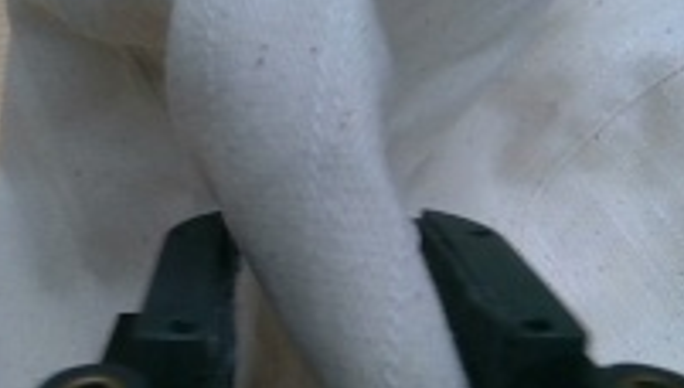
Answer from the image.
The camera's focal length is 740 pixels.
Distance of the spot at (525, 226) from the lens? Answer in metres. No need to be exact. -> 0.17 m
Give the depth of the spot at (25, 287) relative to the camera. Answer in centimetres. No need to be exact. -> 16 cm
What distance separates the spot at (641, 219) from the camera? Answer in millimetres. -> 170 mm
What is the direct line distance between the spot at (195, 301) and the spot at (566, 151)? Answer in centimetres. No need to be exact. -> 11 cm
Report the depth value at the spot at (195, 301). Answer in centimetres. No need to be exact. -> 8 cm
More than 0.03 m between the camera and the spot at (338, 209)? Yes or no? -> yes
